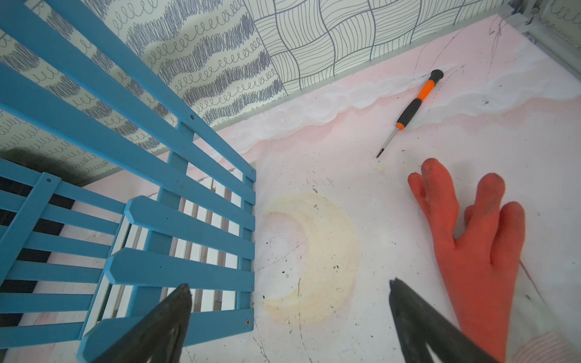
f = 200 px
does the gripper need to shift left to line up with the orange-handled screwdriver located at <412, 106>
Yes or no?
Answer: No.
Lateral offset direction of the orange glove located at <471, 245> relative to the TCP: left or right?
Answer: Right.
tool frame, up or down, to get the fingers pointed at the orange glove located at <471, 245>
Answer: You'd move down.
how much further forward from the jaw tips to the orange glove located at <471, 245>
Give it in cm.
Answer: 7.0 centimeters from the fingertips.
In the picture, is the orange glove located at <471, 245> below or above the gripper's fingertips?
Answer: The orange glove located at <471, 245> appears above the gripper's fingertips in the picture.
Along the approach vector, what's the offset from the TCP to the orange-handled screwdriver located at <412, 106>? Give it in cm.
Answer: Estimated 22.2 centimeters.
